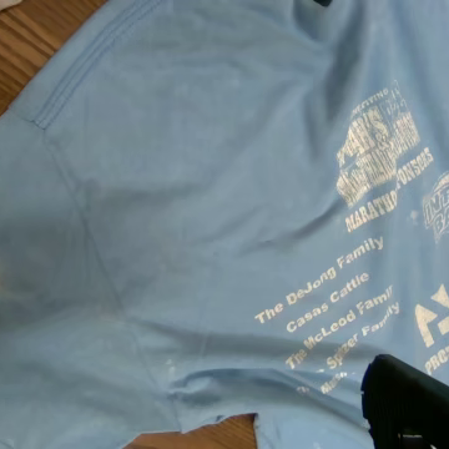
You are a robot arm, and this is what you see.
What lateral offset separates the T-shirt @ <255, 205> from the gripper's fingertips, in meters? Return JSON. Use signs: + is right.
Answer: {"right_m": 0.055}
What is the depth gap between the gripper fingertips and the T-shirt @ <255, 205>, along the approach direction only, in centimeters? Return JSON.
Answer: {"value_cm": 18.2}
